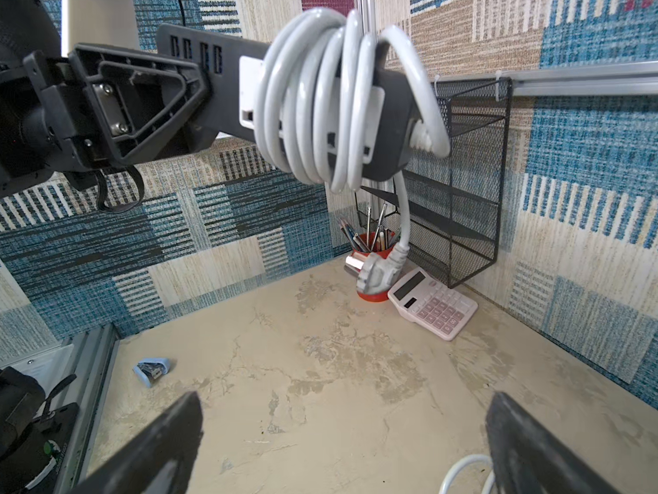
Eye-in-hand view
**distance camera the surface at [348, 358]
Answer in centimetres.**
~52.2 centimeters

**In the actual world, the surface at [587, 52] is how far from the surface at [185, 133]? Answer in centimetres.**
~47.5 centimeters

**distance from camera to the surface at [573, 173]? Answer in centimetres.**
~40.7 centimeters

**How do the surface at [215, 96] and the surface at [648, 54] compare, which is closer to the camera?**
the surface at [215, 96]

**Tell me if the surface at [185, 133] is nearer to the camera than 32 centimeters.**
yes

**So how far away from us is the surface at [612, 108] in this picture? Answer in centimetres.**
~34.7 centimeters

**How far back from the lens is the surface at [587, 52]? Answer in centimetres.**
~35.0 centimeters

